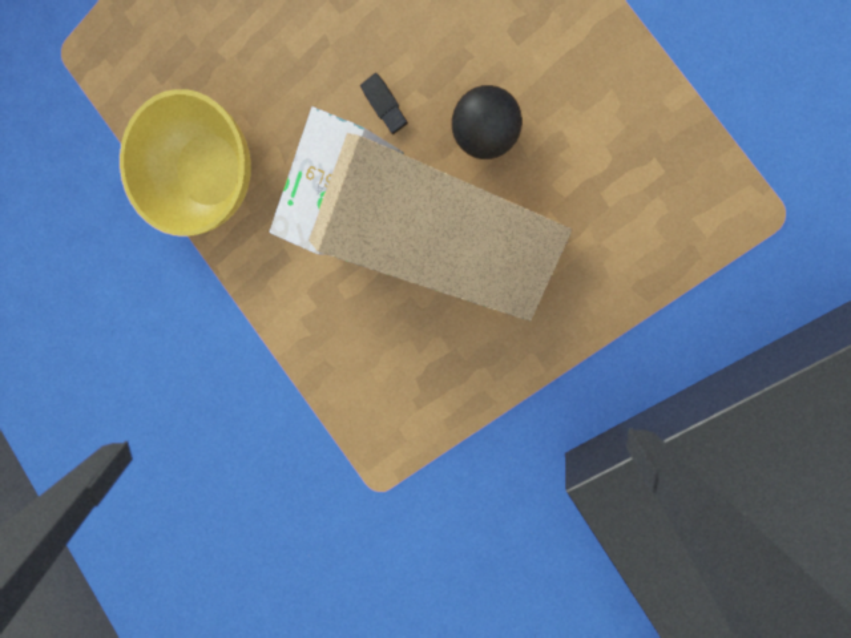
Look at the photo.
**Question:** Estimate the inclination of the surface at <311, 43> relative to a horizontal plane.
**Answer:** 0°

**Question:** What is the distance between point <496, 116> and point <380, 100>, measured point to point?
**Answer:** 8.3cm

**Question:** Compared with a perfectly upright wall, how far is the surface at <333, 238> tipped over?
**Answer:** 53°

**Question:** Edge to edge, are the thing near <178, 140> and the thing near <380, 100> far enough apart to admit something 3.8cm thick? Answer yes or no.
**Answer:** yes

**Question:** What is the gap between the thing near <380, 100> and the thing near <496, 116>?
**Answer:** 3.3cm

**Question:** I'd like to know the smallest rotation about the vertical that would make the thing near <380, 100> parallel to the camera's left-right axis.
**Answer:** 57°

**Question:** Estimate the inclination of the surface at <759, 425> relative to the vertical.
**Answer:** 90°

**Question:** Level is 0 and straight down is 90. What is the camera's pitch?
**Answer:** 75°

